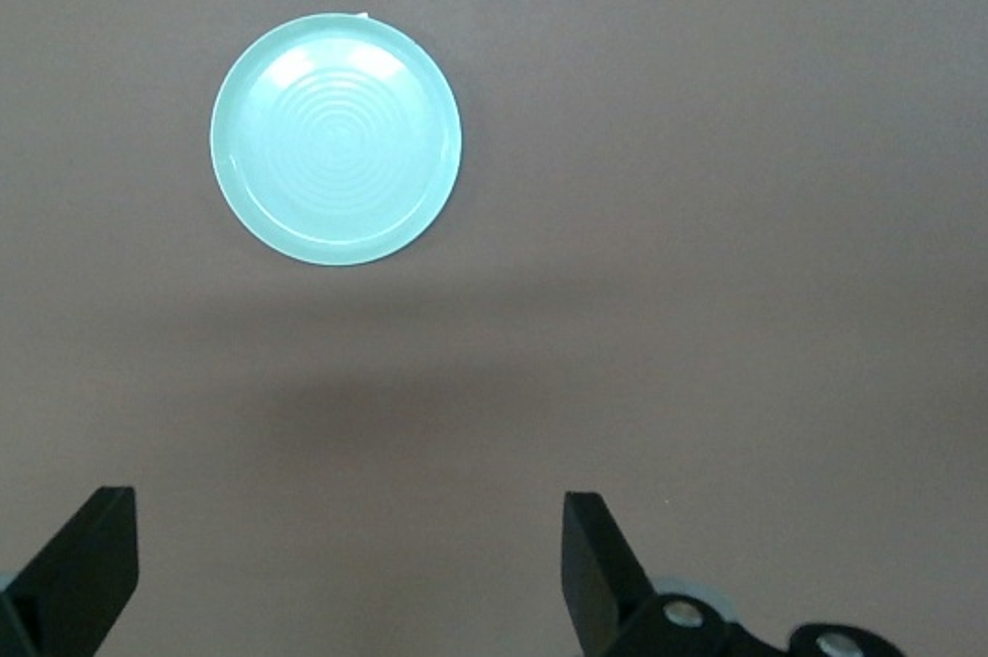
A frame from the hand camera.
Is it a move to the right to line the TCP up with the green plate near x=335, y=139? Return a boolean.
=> False
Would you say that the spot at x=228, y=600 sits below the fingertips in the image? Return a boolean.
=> True.
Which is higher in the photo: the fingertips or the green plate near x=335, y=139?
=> In the photo, the green plate near x=335, y=139 appears higher than the fingertips.
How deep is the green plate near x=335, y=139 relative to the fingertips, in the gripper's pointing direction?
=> Moving straight along its axis, the tool tip reaches the level of the green plate near x=335, y=139 after 39 centimeters.
